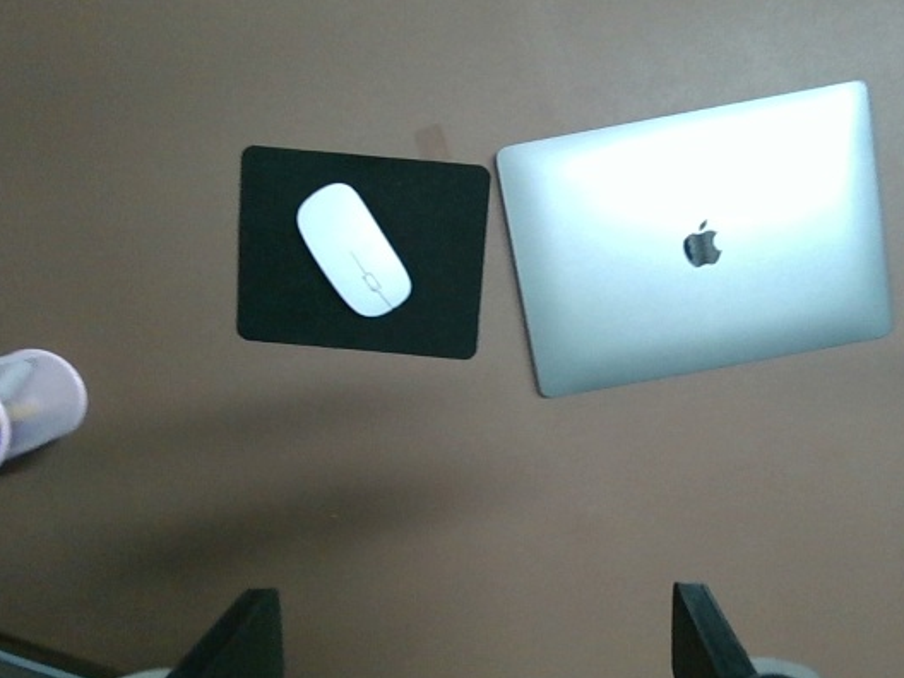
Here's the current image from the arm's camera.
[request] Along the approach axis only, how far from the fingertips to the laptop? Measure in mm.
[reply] 394
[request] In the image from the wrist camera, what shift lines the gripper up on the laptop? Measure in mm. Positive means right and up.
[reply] (154, 118)
